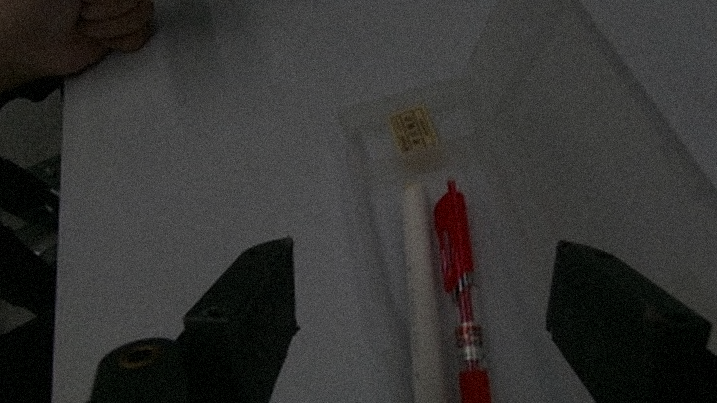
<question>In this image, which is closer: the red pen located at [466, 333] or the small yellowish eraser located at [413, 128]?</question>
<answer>The red pen</answer>
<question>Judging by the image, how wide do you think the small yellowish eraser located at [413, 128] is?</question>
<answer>21 mm</answer>
